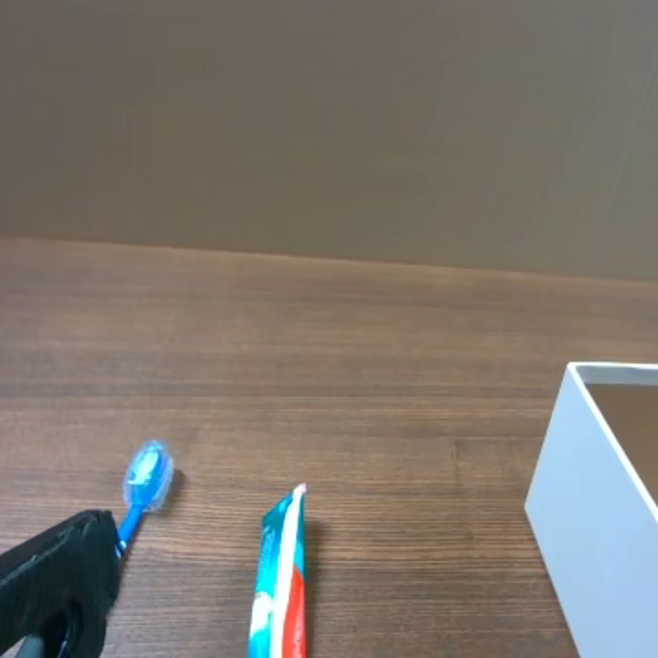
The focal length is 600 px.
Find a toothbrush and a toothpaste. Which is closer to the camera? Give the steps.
Toothbrush: pixel (152, 465), depth ≈ 31.0 cm
Toothpaste: pixel (278, 605), depth ≈ 24.9 cm
Depths: 24.9 < 31.0
Closer to the camera: toothpaste
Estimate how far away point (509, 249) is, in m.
0.633
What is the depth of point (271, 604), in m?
0.250
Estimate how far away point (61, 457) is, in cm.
33.6
